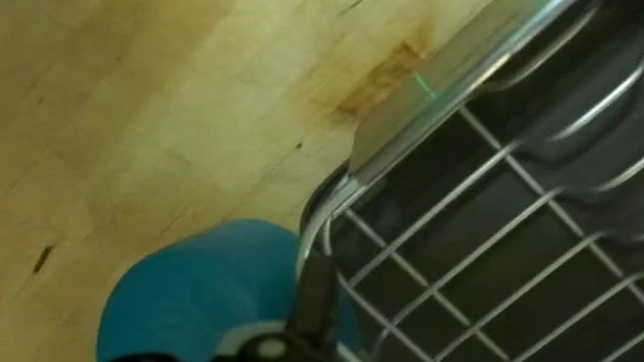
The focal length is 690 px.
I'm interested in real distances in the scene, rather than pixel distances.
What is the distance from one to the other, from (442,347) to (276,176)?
0.136 meters

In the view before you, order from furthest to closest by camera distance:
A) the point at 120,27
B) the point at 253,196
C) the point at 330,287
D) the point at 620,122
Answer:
the point at 253,196
the point at 120,27
the point at 620,122
the point at 330,287

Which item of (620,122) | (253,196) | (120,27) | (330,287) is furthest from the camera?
(253,196)

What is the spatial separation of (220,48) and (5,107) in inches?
4.73

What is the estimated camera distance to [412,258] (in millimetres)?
373

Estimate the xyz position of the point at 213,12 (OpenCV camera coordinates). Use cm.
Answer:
(-5.2, -8.2, 34.9)

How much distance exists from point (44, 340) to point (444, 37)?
0.300 metres

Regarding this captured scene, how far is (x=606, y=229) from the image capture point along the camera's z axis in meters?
0.353

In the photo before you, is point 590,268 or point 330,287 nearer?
point 330,287

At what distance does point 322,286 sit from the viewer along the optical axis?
140 mm

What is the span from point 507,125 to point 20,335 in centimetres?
31.5

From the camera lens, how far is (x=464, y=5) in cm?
33.1

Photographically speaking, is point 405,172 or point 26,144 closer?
point 405,172

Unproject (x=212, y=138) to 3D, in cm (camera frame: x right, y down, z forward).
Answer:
(-5.7, -2.2, 37.4)

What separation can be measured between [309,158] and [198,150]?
0.059 m

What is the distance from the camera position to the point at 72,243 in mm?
408

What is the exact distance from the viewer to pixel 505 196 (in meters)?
0.354

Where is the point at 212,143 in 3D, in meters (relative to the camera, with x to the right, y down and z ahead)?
(-0.057, -0.020, 0.375)

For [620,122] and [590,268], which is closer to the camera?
[620,122]

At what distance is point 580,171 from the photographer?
0.344 metres

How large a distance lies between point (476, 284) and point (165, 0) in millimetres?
218

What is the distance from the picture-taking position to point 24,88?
37.6 centimetres

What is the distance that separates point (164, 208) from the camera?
393 millimetres
